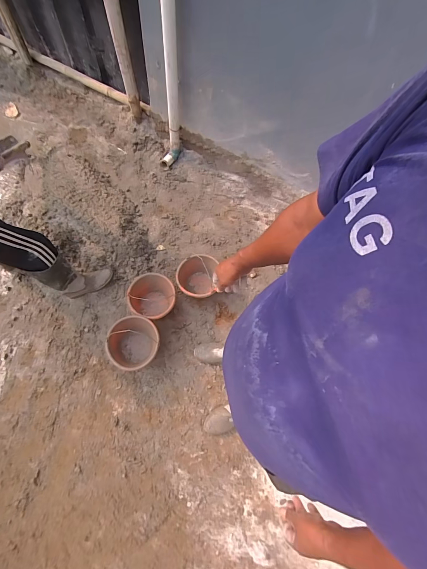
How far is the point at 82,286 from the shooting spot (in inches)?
58.63

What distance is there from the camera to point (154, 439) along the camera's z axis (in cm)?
128.4

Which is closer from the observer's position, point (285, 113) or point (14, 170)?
point (285, 113)

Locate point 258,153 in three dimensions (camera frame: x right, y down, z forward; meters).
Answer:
(0.254, -0.760, 1.587)

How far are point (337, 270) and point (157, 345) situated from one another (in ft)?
3.915

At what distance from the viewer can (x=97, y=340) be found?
4.748 feet

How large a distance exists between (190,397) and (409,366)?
4.229 feet

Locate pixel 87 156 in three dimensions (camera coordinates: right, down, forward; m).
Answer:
(-0.974, -0.997, 2.044)

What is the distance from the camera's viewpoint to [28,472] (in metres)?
1.223

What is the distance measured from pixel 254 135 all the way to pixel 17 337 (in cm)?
167.9

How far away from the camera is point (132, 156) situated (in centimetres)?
197.6

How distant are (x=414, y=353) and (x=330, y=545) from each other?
0.513 m

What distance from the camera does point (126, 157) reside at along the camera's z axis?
1978 millimetres

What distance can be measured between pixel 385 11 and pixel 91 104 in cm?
201.7

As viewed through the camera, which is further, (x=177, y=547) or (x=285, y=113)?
(x=285, y=113)

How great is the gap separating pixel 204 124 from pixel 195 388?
1.505 m

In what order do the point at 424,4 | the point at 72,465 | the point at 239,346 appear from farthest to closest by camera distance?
1. the point at 72,465
2. the point at 424,4
3. the point at 239,346

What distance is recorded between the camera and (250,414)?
350mm

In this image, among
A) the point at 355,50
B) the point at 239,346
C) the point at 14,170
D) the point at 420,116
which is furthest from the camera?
the point at 14,170

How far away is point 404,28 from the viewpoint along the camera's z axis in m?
1.013

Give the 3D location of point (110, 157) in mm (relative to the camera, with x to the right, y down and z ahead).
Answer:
(-786, -969, 2015)

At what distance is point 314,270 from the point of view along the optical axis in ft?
0.830

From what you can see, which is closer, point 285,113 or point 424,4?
point 424,4
